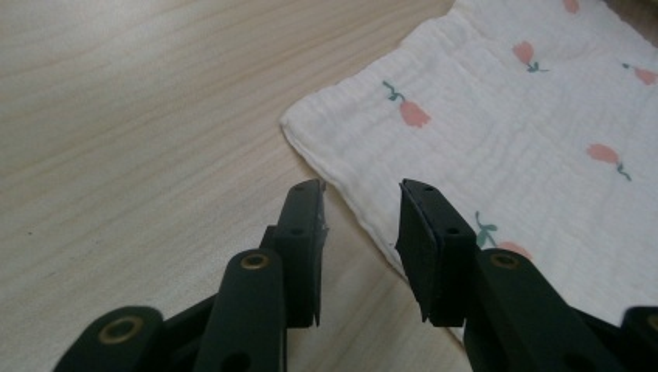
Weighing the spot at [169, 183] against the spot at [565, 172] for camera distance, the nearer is the spot at [169, 183].
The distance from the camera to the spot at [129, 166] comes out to 4.4 inches.
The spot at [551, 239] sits 5.7 inches from the camera.
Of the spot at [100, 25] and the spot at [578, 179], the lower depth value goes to the spot at [100, 25].
